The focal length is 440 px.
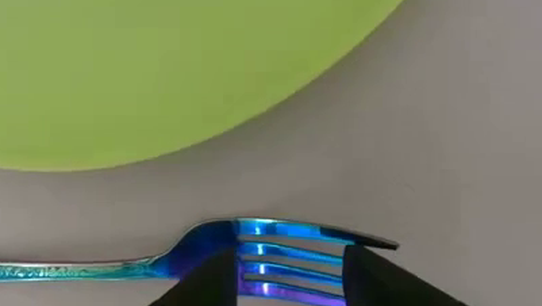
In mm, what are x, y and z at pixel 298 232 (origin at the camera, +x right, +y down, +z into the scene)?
(8, 23, 128)

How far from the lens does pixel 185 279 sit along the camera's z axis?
0.271ft

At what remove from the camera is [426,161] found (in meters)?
0.123

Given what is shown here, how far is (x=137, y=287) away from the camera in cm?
13.8

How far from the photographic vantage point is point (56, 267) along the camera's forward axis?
14.0 cm

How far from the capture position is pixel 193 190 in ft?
0.431

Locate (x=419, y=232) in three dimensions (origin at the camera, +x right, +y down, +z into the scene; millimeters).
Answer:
(42, 23, 126)

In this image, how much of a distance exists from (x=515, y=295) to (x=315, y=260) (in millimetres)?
57

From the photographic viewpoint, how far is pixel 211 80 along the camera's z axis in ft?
0.386

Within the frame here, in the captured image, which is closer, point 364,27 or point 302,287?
point 364,27

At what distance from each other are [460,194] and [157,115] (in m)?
0.086

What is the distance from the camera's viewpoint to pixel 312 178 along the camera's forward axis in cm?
12.7

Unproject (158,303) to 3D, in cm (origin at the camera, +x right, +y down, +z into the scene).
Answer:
(-1.9, 2.5, 7.2)

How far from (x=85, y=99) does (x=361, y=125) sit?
0.253 ft

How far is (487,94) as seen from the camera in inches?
4.69

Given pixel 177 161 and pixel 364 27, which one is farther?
pixel 177 161

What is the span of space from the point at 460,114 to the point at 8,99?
0.410 feet

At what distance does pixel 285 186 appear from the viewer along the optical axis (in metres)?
0.128

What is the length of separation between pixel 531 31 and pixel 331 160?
59 millimetres

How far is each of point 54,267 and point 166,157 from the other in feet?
0.181
